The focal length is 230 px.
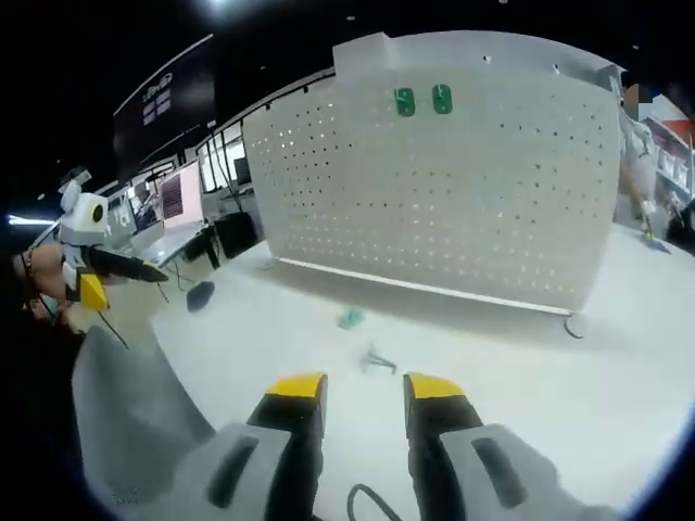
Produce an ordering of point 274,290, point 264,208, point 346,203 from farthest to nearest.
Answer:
1. point 264,208
2. point 274,290
3. point 346,203

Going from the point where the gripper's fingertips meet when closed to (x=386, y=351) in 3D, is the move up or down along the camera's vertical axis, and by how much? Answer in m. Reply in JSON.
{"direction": "down", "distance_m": 0.061}

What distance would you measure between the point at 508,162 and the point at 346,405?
1.207 ft

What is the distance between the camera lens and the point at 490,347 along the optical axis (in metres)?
0.27

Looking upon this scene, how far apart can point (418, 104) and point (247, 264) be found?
0.58 m

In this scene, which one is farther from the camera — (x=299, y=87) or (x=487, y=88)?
(x=299, y=87)

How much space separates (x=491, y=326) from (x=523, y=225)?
0.16 metres

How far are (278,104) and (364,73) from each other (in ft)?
0.64

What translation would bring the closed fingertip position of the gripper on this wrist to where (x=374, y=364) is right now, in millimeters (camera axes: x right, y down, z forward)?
(4, 73, 156)

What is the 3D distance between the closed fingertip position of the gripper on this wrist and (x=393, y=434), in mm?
140

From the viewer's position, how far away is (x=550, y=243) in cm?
25.4

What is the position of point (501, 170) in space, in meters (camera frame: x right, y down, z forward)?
(0.187, -0.128, 0.249)

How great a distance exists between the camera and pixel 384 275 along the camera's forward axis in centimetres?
43.8

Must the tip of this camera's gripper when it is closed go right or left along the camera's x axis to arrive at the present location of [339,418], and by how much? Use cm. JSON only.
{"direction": "left", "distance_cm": 3.7}

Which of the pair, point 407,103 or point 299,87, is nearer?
point 407,103

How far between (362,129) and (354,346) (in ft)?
1.08

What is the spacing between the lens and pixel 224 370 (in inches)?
11.09

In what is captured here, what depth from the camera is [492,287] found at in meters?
0.34

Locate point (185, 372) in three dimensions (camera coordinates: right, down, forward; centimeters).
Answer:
(-29.8, 18.0, 27.0)

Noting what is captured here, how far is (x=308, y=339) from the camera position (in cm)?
33.7

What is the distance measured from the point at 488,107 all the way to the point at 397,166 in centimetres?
16.4

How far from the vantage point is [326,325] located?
1.188 feet

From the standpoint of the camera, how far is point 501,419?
0.18 m

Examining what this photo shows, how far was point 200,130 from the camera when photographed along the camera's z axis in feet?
1.52

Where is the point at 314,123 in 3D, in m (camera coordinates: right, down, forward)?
(-0.084, -0.253, 0.343)

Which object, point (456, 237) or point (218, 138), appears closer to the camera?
point (456, 237)

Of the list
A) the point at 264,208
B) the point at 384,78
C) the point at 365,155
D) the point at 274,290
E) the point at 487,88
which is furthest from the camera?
the point at 264,208
